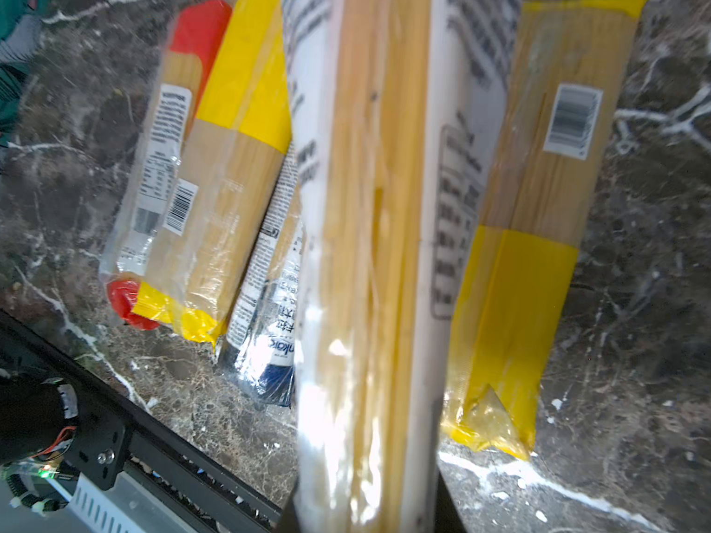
| the point at (557, 360) camera distance (m) | 0.193 |
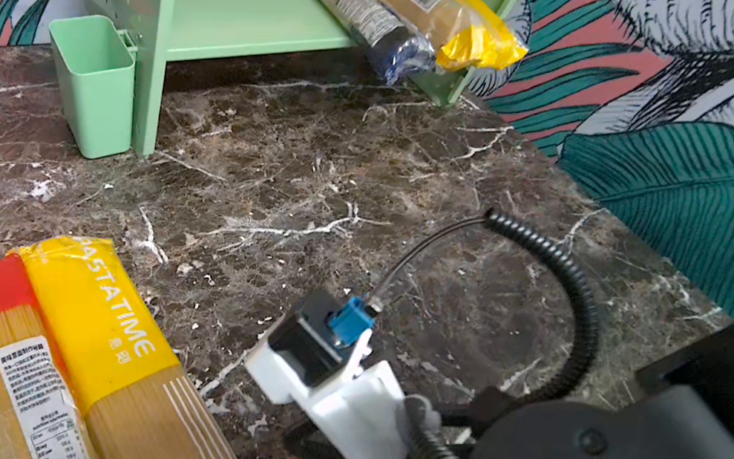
| the point at (241, 445) camera distance (m) | 0.355 |
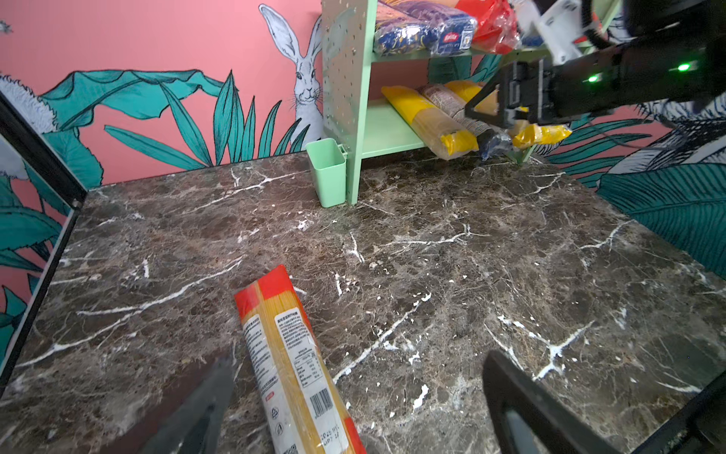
| the point at (544, 271) camera distance (m) | 0.464 |
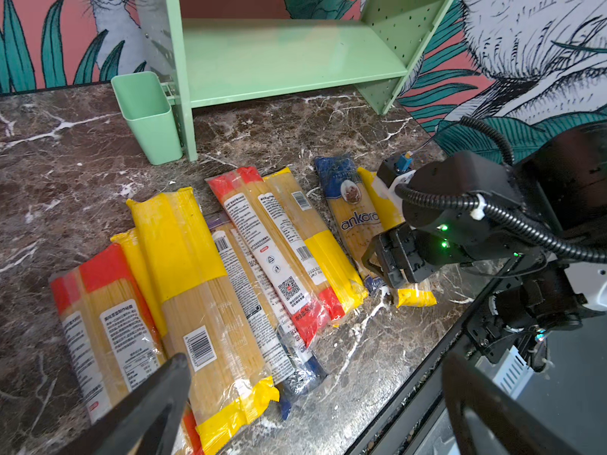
| the point at (406, 320) camera distance (m) | 0.429 |
